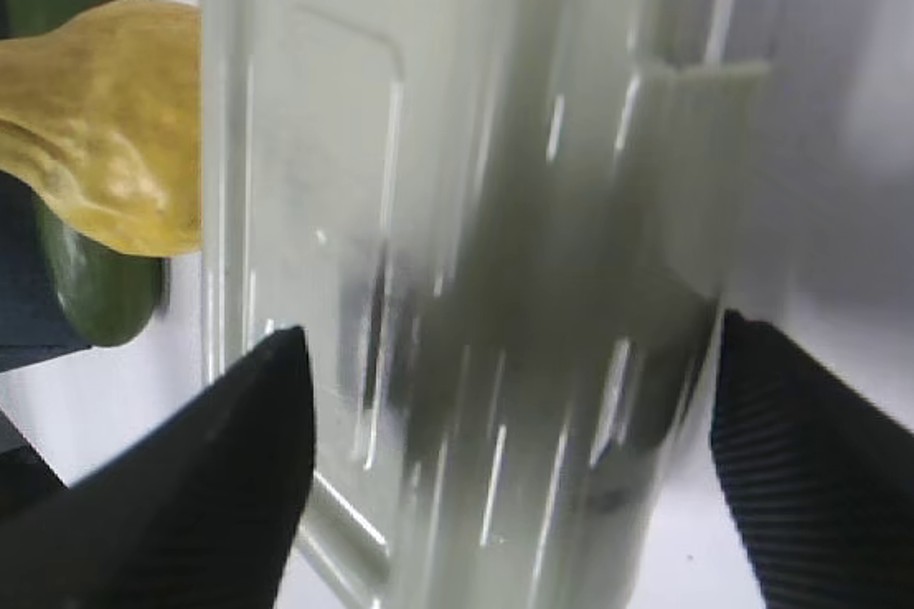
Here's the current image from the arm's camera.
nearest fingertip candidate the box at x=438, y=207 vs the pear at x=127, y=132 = box
